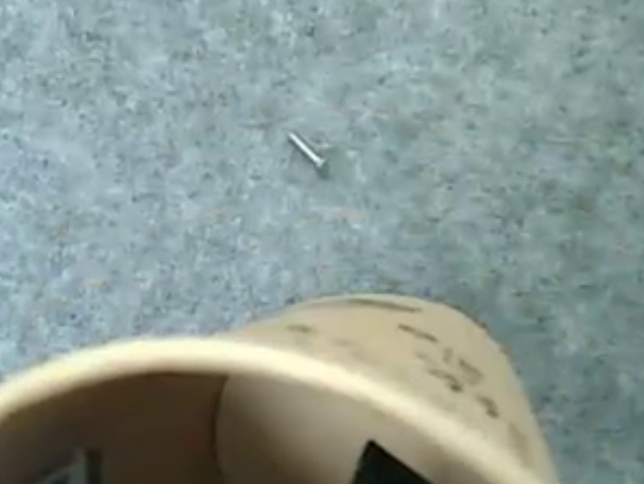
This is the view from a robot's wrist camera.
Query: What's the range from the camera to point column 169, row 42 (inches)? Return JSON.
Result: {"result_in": 7.2}
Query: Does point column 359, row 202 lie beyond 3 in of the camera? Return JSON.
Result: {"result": true}
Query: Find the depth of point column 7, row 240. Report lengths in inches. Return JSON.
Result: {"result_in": 6.8}
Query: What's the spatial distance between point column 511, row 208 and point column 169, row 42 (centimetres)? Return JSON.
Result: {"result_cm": 6.9}
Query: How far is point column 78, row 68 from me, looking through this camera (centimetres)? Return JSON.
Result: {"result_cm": 18.1}
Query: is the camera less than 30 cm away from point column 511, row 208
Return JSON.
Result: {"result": true}
